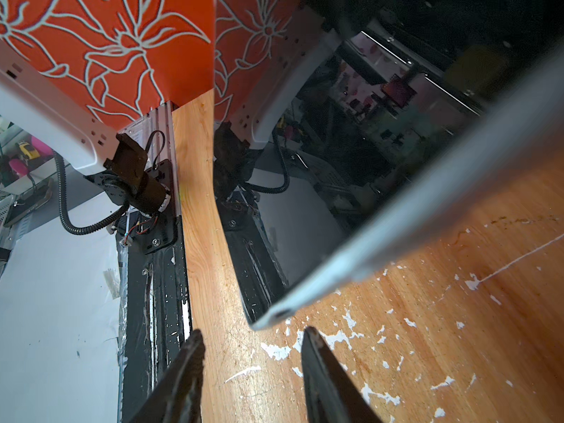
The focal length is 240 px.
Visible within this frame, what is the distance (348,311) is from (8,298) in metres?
0.71

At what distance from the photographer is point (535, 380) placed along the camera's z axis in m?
0.25

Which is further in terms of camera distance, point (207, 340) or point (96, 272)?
point (96, 272)

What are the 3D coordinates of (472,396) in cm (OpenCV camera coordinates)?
(17.5, 16.1, 25.1)

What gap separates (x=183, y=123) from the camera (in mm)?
550

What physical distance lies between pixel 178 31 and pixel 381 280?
618 millimetres

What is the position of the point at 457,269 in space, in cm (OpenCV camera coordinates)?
(19.4, 6.0, 29.6)

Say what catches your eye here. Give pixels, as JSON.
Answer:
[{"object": "case", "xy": [288, 304]}]

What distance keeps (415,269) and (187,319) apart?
31.6 centimetres

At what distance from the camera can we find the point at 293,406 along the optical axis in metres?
0.28

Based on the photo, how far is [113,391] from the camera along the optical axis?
0.33m

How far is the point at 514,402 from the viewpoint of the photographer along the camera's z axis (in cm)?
24.4

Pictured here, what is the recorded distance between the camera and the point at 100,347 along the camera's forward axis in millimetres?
360

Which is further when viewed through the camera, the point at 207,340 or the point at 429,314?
the point at 207,340

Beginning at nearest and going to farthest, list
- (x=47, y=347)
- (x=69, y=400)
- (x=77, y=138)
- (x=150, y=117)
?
(x=77, y=138), (x=69, y=400), (x=47, y=347), (x=150, y=117)

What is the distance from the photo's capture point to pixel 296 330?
1.005 ft

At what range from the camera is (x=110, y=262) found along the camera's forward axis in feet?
1.40

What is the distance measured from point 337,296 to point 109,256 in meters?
0.43
